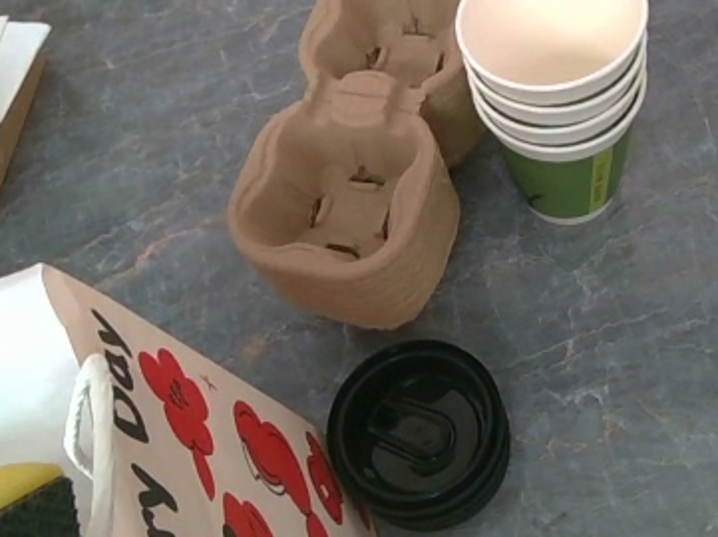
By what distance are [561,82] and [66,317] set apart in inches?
9.28

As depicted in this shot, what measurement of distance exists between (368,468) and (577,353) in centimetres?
13.5

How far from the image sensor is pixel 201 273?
0.535 meters

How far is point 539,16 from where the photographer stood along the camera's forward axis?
35.6 centimetres

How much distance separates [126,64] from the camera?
640mm

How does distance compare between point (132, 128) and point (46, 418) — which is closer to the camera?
point (46, 418)

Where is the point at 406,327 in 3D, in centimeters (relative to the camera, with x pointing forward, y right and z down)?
(47.7, 3.0, 3.5)

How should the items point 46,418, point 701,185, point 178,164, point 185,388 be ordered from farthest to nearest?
point 178,164 > point 701,185 > point 185,388 > point 46,418

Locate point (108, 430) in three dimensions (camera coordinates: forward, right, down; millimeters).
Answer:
(204, -62, 40)

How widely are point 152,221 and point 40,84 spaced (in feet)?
0.622

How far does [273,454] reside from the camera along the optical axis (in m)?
0.331

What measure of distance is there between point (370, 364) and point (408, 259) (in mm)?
67

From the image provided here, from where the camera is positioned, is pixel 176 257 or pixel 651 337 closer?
pixel 651 337

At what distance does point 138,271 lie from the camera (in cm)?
55.0

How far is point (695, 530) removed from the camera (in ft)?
1.271

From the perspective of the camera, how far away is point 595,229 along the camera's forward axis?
1.530 feet

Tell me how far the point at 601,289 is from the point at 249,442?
23.8 centimetres

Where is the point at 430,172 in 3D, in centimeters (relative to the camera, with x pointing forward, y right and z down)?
(38.8, 3.6, -4.9)

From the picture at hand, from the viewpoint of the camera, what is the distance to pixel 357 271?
1.242 ft

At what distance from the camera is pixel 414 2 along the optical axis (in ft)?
1.528

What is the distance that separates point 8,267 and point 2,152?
3.79 inches

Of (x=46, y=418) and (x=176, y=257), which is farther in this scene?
(x=176, y=257)

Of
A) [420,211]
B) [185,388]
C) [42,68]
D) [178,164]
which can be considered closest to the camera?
[185,388]
